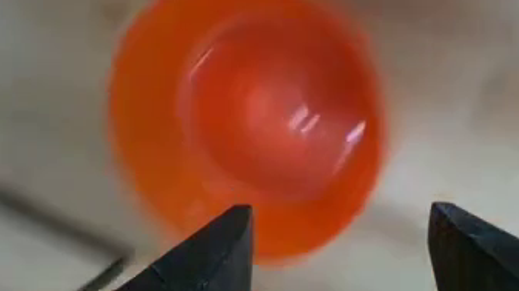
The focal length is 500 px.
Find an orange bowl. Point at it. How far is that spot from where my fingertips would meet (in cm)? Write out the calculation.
Where the fingertips would meet: pixel (354, 232), depth ≈ 10.9 cm
Orange bowl: pixel (247, 110), depth ≈ 25.1 cm
Ahead = object depth - fingertip depth = 25.1 - 10.9 = 14.2 cm
Right of the fingertips ≈ -3.9 cm
Down from the fingertips ≈ -3.7 cm
Straight-line distance = √(ahead² + right² + down²) = √(14.2² + (-3.9)² + (-3.7)²) = 15.2 cm
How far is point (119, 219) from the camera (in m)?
0.29
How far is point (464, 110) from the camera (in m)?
0.23
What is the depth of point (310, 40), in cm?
23.6
